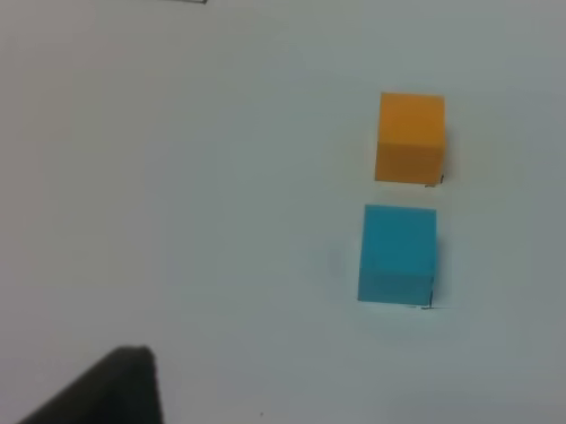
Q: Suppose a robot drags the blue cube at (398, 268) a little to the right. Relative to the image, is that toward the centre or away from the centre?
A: away from the centre
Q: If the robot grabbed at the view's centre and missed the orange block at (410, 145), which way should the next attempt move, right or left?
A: right
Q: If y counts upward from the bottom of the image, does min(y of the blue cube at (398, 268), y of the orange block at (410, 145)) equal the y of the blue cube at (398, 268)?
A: yes
